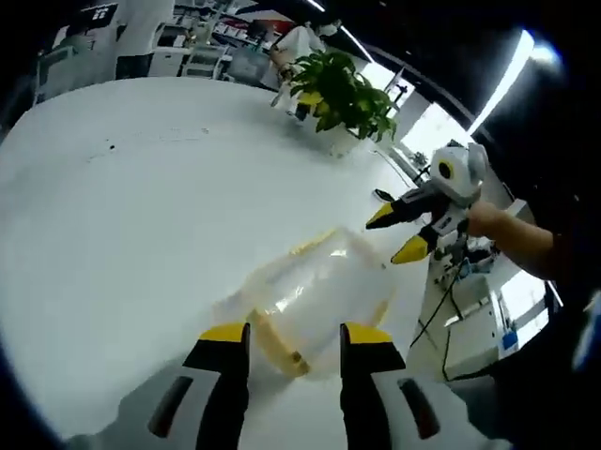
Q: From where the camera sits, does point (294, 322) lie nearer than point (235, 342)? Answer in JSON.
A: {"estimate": false}
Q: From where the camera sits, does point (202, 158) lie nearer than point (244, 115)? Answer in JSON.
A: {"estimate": true}
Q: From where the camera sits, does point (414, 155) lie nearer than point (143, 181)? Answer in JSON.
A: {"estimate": false}
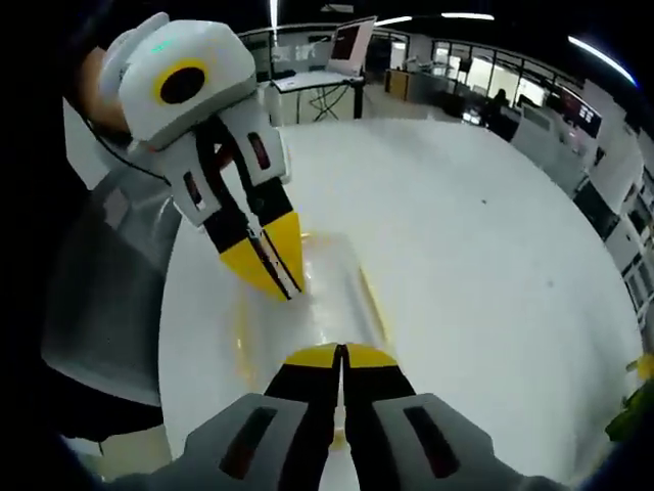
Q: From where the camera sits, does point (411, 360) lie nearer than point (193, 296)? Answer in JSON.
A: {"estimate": true}
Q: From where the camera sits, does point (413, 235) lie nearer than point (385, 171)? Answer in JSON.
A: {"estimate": true}
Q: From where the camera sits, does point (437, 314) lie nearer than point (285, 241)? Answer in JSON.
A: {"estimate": false}
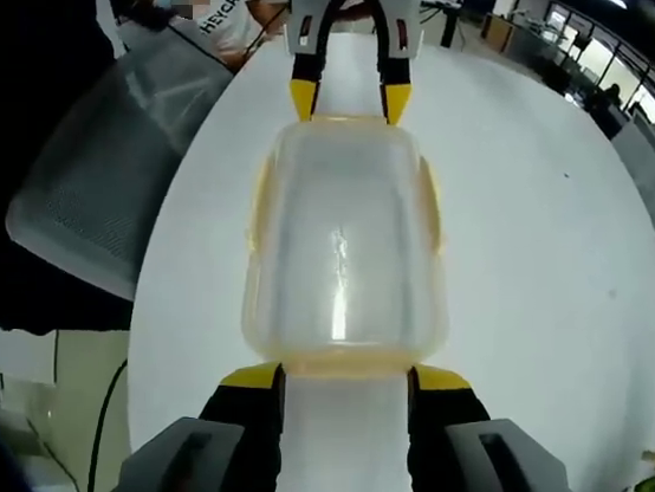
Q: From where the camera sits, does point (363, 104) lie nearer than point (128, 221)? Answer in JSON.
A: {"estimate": false}
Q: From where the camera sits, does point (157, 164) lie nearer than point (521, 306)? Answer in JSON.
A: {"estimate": false}
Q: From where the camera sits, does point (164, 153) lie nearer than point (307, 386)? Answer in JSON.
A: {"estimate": false}
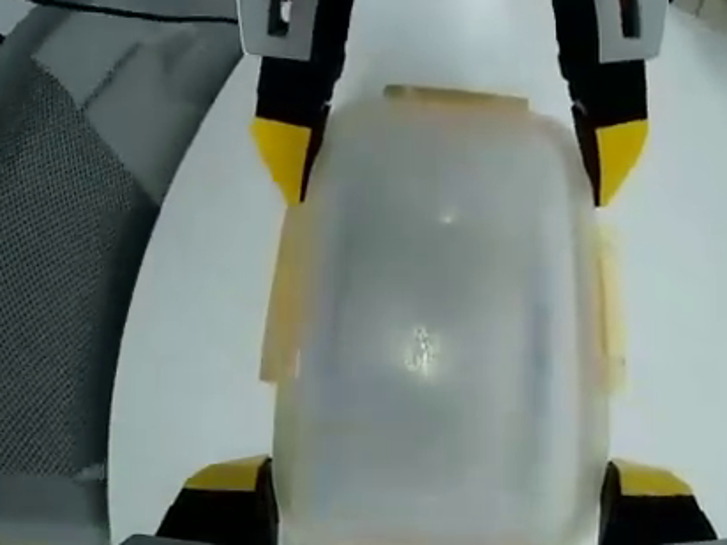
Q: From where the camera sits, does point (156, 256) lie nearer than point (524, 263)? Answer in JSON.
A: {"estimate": false}
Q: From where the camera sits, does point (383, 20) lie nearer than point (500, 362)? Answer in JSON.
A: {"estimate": false}
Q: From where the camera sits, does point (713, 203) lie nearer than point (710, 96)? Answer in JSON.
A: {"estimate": true}
